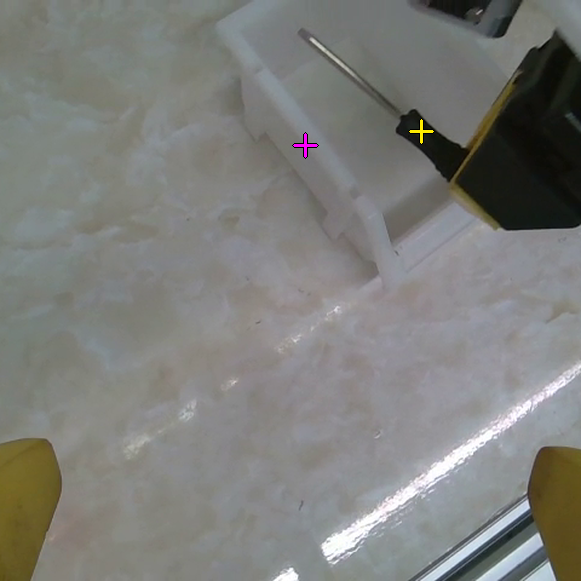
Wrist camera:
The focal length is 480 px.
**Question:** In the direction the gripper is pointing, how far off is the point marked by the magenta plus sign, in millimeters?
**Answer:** Approx. 204 mm.

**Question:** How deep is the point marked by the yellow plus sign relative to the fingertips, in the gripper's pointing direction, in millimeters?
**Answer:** Approx. 192 mm.

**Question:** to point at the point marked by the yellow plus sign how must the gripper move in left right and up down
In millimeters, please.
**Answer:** Right: 66 mm and up: 40 mm.

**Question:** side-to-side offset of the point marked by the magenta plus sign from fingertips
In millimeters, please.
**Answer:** Right: 6 mm.

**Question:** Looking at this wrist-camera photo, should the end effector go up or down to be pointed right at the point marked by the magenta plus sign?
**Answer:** Up.

